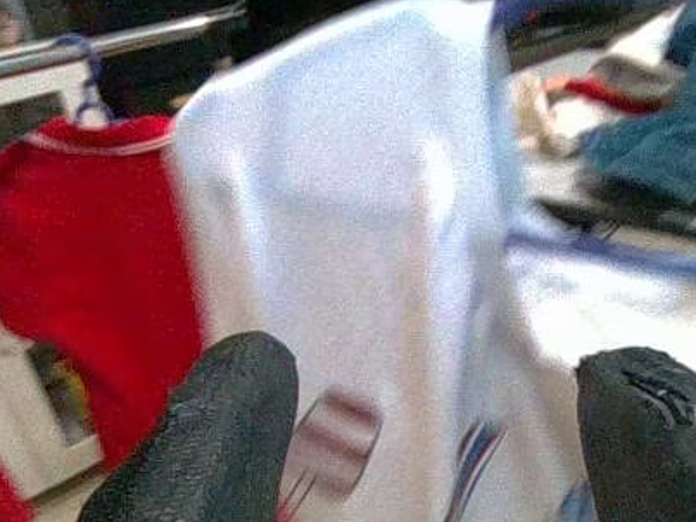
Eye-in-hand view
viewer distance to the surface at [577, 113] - 77 cm.
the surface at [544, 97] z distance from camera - 78 cm.
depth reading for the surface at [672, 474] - 7 cm.
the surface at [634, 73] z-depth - 73 cm.
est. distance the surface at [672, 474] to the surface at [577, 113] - 76 cm.
